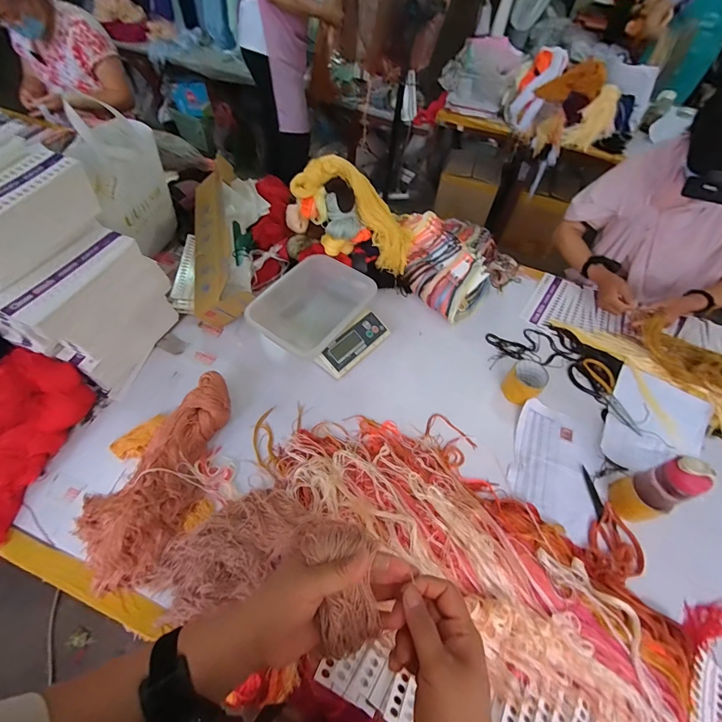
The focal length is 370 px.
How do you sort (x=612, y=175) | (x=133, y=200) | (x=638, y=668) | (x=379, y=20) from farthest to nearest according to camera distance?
(x=379, y=20)
(x=612, y=175)
(x=133, y=200)
(x=638, y=668)

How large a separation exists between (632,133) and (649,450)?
186.8 centimetres

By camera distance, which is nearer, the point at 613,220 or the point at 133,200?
the point at 133,200

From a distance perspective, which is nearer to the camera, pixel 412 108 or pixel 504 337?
pixel 504 337

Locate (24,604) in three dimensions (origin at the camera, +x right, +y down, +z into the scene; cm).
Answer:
(-109.2, 79.0, 120.9)

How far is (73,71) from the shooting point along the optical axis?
1.542 meters

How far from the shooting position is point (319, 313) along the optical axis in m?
0.921

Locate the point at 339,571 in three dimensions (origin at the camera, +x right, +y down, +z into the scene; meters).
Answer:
(-0.019, 0.181, 0.321)

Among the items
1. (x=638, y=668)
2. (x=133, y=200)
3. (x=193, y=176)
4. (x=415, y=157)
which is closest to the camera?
(x=638, y=668)

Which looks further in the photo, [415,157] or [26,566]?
[415,157]

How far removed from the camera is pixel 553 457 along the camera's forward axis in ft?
2.727

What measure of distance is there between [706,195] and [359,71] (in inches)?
76.32

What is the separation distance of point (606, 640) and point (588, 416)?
0.456 metres

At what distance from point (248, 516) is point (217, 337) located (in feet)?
1.528

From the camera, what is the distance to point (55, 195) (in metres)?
0.670

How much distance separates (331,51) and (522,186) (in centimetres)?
135.9

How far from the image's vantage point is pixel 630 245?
1.091 metres

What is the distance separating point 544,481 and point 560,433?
0.133m

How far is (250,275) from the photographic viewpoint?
3.218 ft

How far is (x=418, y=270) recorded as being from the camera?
1025mm

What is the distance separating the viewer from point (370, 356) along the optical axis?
0.929m

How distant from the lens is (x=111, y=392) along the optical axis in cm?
81.7

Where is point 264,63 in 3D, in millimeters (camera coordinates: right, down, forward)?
(-461, -1427, 1785)
